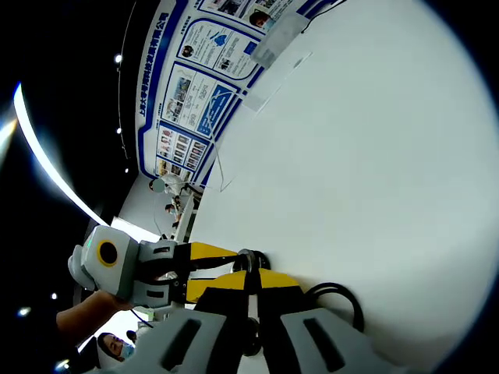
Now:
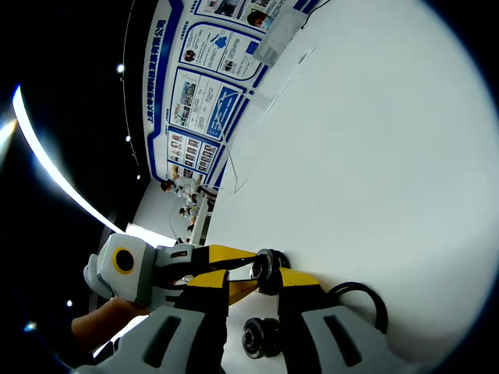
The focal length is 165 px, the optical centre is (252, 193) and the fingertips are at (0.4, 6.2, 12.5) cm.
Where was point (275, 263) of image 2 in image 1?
[255, 263]
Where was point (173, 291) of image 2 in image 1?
[155, 287]
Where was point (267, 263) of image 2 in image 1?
[248, 263]
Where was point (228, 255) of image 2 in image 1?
[209, 253]
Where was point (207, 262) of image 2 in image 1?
[189, 259]
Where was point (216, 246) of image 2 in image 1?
[198, 244]
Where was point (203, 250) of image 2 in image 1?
[185, 247]
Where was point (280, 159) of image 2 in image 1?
[266, 160]
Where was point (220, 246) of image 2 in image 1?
[202, 244]
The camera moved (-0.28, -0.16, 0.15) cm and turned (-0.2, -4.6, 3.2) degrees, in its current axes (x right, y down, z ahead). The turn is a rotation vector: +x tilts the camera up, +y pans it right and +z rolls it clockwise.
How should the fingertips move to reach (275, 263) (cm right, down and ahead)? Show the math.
Same point in image 1: (255, 263)
Lens distortion: small
Corrected for the turn = (255, 263) rotated by (0.2, 4.6, -3.2) degrees = (272, 262)
Disparity in x = 272 - 275 = -3 px, too small to triangulate
Estimated depth ~ 12.7 cm
Right of the camera ~ 1.9 cm
Down from the camera ~ 5.8 cm
From the fingertips = (right, down, depth) - fingertips = (1.9, 5.8, 12.7) - (0.4, 6.2, 12.5) = (1.5, -0.4, 0.2) cm
If I closed now, would that point be between the fingertips? yes
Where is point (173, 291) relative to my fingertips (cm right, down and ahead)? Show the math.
Same point in image 1: (155, 287)
Lens distortion: too large to triangulate
Estimated depth ~ 13.4 cm
Right of the camera ~ -8.2 cm
Down from the camera ~ 10.2 cm
From the fingertips = (right, down, depth) - fingertips = (-8.2, 10.2, 13.4) - (0.4, 6.2, 12.5) = (-8.6, 4.0, 0.9) cm
If I closed now, would that point be between the fingertips? no
